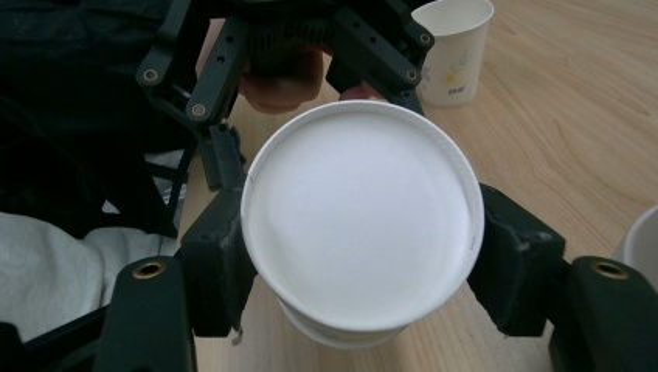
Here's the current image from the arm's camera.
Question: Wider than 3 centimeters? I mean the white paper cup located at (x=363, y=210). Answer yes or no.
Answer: yes

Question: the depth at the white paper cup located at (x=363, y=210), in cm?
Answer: 8.1 centimeters

